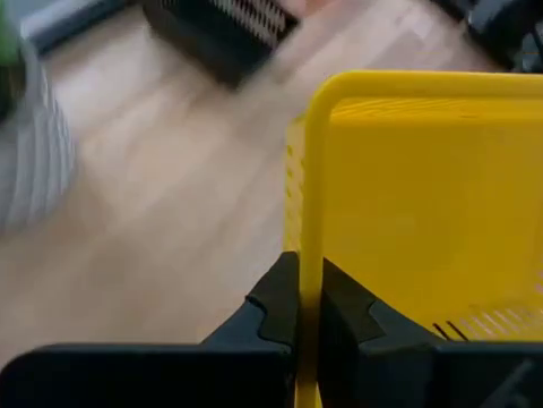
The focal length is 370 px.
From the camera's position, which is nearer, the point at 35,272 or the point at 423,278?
the point at 423,278

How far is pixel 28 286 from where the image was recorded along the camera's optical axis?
0.295 meters

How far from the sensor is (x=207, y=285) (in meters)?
0.334

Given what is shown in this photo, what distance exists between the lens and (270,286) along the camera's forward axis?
81 millimetres

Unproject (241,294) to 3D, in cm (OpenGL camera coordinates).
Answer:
(-2.8, -8.3, -33.9)

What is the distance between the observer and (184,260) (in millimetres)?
336

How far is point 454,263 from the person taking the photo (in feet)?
0.572

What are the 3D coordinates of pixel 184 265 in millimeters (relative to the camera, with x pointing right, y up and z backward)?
(-79, -56, -334)

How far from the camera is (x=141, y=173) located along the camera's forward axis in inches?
13.89

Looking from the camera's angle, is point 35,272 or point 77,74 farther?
point 77,74

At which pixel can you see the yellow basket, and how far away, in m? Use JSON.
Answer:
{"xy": [450, 215], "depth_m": 0.170}

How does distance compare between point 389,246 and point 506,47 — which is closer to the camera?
point 389,246

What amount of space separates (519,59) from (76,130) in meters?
0.611

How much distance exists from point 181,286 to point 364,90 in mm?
290

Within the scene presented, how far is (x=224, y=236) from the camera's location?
354 millimetres

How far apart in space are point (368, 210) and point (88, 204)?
26.5 cm

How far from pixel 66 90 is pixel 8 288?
193 mm

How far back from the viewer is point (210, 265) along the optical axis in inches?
13.42
